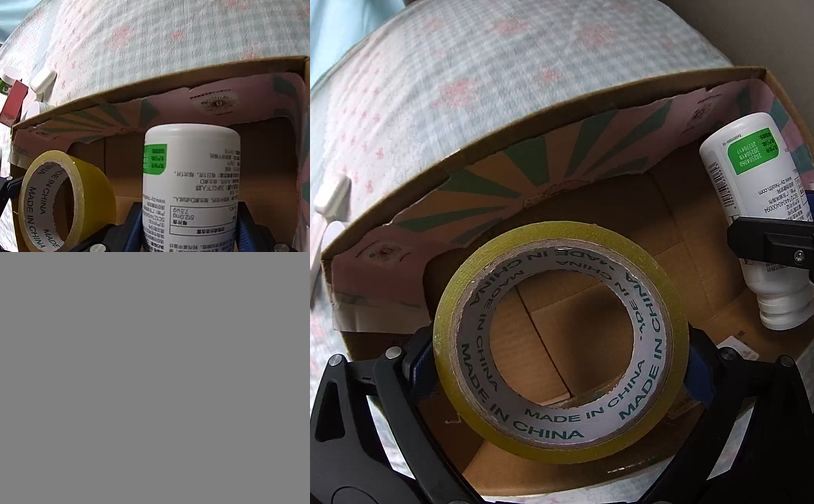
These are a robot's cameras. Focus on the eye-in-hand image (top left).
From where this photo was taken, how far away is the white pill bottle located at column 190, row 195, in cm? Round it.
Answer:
About 8 centimetres
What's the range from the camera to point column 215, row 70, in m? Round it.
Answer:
About 0.11 metres
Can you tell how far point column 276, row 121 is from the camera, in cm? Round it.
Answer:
About 17 centimetres
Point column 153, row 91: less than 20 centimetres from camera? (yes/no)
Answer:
Yes
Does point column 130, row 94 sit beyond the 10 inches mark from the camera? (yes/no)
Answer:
No
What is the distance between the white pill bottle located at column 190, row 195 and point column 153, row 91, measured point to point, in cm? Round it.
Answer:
About 7 centimetres
